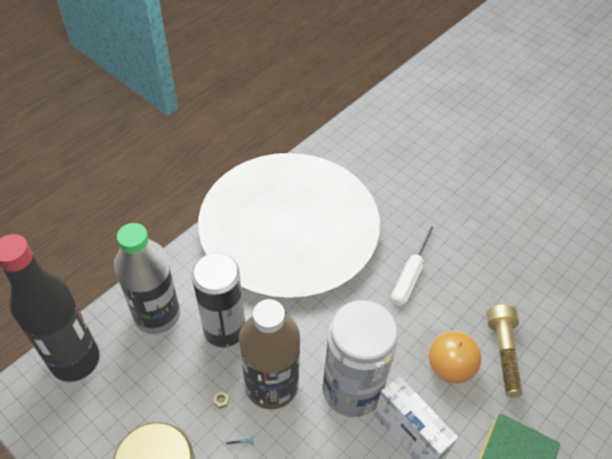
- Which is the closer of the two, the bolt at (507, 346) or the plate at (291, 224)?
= bolt
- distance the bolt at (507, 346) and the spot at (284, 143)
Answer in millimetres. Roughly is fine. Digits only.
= 1189
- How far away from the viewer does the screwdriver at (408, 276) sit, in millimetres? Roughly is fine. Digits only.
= 842
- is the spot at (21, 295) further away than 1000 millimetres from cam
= nope
